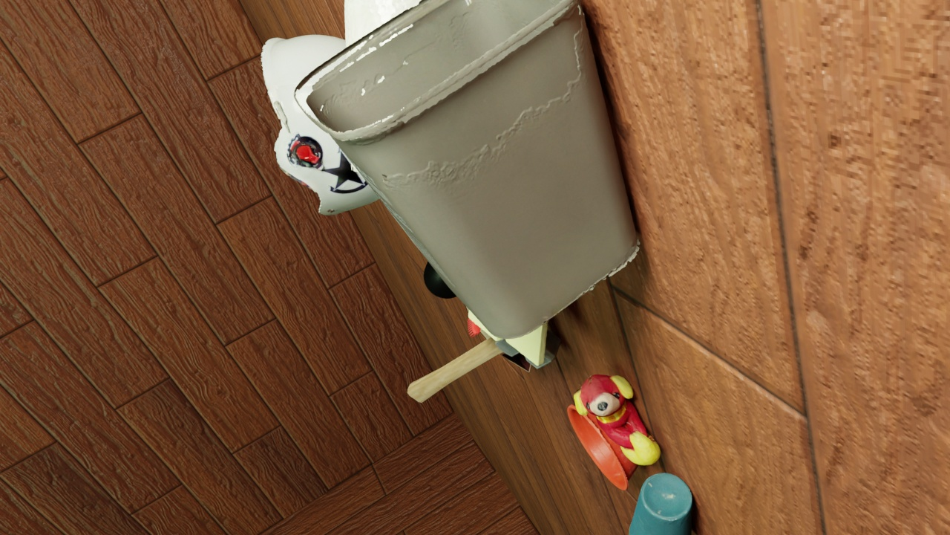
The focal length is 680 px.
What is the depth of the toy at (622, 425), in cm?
81.7
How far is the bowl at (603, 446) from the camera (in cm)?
91.8
